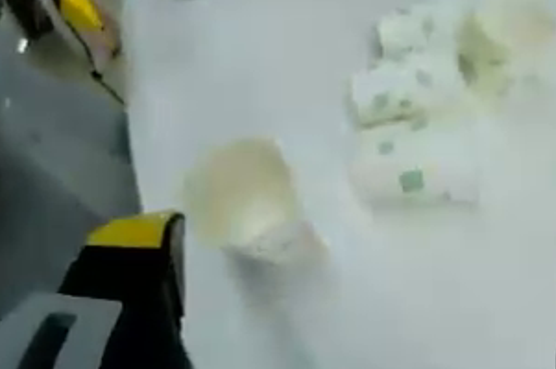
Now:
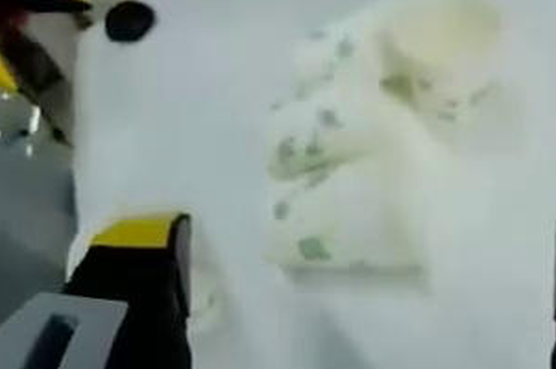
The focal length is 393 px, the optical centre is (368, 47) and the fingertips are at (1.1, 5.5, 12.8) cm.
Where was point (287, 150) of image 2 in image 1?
[382, 101]
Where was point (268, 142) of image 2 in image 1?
[362, 94]
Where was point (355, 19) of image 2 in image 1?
[434, 3]
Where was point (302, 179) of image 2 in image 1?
[394, 126]
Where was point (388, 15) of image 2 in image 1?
[467, 4]
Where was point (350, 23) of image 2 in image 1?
[429, 6]
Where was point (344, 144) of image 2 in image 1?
[432, 102]
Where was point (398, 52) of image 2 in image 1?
[481, 34]
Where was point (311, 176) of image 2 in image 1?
[406, 123]
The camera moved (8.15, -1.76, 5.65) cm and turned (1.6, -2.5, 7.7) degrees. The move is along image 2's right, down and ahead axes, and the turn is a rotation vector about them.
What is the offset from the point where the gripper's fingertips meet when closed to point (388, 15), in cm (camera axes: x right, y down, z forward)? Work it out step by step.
Match in image 1: (467, 4)
Lens distortion: small
With the camera's turn undone = (467, 4) rotated by (-1.6, 2.5, -7.7) degrees = (479, 0)
Disparity in x = 479 - 388 = 91 px
Pixels from centre = 479 - 368 = 111 px
Depth = (focal length * move right - pixels from centre * move ahead) / disparity = (393 * 8.15 - 111 * 5.65) / 91 = (3202.95 - 627.15) / 91 = 2575.8 / 91 = 28.3 cm
Right of the camera = (x - centre x) * depth / focal length = (388 - 368) * 28.3 / 393 = 1.4 cm
Down from the camera = (y - centre y) * depth / focal length = (15 - 47) * 28.3 / 393 = -2.3 cm
From the fingertips = (right, down, depth) - fingertips = (1.4, -2.3, 28.3) - (1.1, 5.5, 12.8) = (0.3, -7.8, 15.5) cm
Between the fingers? no
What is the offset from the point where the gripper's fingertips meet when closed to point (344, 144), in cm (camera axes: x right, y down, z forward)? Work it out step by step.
Match in image 1: (432, 102)
Lens distortion: small
With the camera's turn undone = (432, 102) rotated by (-1.6, 2.5, -7.7) degrees = (458, 103)
Disparity in x = 458 - 344 = 114 px
Pixels from centre = 458 - 368 = 90 px
Depth = (focal length * move right - pixels from centre * move ahead) / disparity = (393 * 8.15 - 90 * 5.65) / 114 = (3202.95 - 508.5) / 114 = 2694.45 / 114 = 23.6 cm
Right of the camera: about -1.5 cm
Down from the camera: about 6.0 cm
From the fingertips = (right, down, depth) - fingertips = (-1.5, 6.0, 23.6) - (1.1, 5.5, 12.8) = (-2.6, 0.5, 10.8) cm
Between the fingers? no
